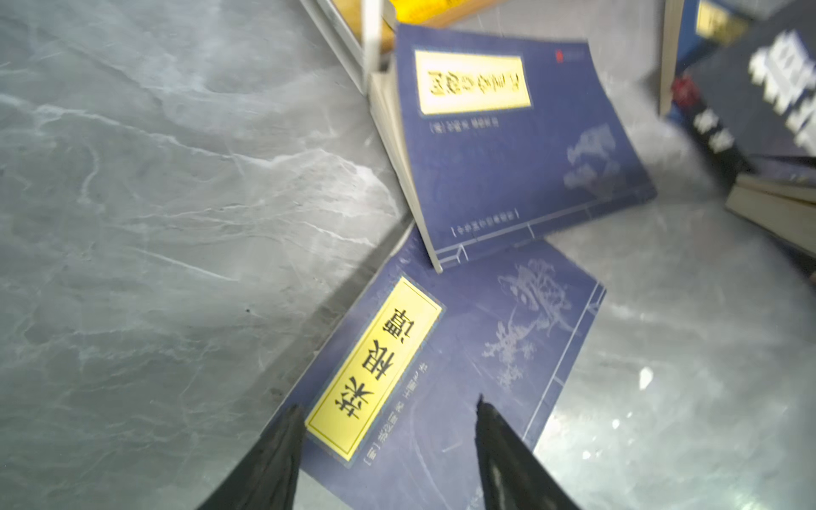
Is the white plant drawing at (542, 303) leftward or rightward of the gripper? Right.
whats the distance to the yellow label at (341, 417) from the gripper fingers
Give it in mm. 66 mm.
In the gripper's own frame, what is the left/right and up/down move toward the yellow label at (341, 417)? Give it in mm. Left: 25 mm, down: 48 mm.
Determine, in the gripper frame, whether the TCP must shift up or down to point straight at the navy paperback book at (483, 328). Down.
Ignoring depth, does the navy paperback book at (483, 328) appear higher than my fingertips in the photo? Yes.
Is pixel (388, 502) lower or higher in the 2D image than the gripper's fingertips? Lower.
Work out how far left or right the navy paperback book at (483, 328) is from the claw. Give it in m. Right: 0.057 m.
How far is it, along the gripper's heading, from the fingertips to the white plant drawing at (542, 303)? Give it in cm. 8.8 cm.
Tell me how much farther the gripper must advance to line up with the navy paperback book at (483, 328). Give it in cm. 7.6 cm.
